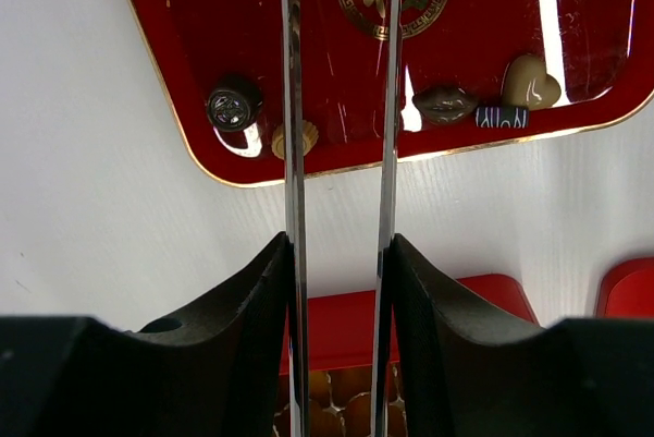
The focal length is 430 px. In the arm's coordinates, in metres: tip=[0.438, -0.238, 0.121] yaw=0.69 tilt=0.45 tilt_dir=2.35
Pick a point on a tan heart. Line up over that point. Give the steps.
Tan heart: pixel (533, 89)
Where the gripper would land: (348, 156)
Offset right in the image ≈ 0.091 m
Offset up in the image ≈ 0.036 m
Image right, in the arm's axes = (cos(yaw), sin(yaw)) = (cos(0.69), sin(0.69)) = (0.771, 0.637)
Image up, in the arm's axes = (-sin(yaw), cos(yaw)) = (-0.637, 0.771)
Move = offset right × image right + offset up × image up = 0.091 × (0.771, 0.637) + 0.036 × (-0.637, 0.771) = (0.047, 0.086) m
New position = tip + move = (0.438, -0.238) + (0.047, 0.086) = (0.485, -0.152) m
Distance to move = √(0.047² + 0.086²) = 0.098 m
Lined up before moving (within 0.02 m)? 0.098 ≥ 0.02, so no
